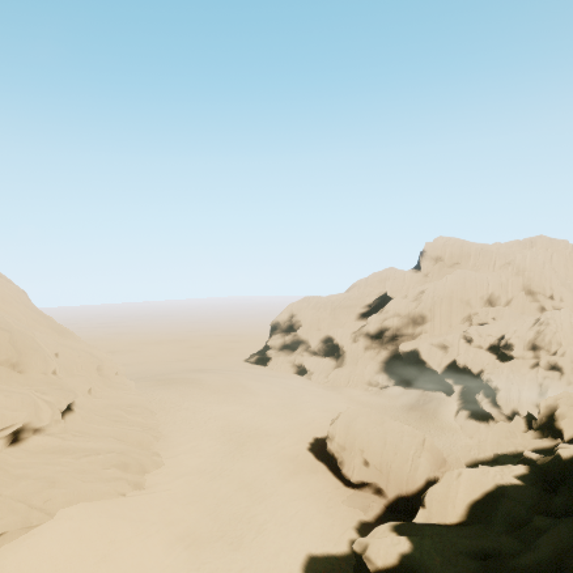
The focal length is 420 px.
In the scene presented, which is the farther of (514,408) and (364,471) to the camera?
(514,408)

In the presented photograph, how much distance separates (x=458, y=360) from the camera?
57.0m

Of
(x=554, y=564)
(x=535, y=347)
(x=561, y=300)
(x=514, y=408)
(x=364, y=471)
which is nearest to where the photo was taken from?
(x=554, y=564)

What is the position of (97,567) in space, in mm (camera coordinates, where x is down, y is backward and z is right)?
(13579, -18322, -9119)

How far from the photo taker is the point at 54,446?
22408mm

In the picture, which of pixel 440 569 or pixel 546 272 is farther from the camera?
pixel 546 272

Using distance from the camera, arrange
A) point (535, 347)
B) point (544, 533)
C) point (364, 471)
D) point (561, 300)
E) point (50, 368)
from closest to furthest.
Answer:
1. point (544, 533)
2. point (50, 368)
3. point (364, 471)
4. point (535, 347)
5. point (561, 300)

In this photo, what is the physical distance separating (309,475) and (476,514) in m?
23.5

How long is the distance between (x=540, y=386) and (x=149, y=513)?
41.6 m

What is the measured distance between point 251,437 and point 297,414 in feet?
31.7

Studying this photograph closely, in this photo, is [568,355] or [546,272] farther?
[546,272]

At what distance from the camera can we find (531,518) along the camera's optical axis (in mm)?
9928

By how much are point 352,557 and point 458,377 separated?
1493 inches

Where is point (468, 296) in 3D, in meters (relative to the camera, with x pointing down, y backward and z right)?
(2.20, -70.22, 29.35)

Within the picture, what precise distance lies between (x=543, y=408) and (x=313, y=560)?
16676 mm

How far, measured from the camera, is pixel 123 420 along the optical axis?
31.2 m

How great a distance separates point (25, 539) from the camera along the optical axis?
1729 cm

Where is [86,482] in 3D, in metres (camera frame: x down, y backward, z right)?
(10.95, -21.58, -11.11)

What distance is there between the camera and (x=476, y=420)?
1846 inches

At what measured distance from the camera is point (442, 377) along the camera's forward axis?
192 feet

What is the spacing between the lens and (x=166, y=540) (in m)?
21.8

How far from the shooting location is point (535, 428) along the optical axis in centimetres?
2505

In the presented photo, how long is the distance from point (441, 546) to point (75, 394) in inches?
922
